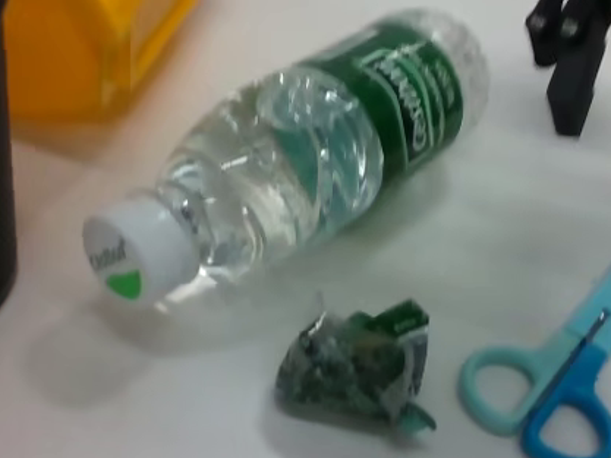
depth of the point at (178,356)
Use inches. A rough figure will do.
About 11 inches
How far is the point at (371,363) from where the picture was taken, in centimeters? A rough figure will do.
About 26 centimeters
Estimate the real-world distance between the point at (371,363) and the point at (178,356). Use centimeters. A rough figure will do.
About 7 centimeters
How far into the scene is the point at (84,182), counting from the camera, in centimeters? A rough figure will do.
About 33 centimeters
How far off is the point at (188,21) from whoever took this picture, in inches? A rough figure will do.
About 17 inches
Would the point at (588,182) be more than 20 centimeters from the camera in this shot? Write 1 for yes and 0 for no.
1
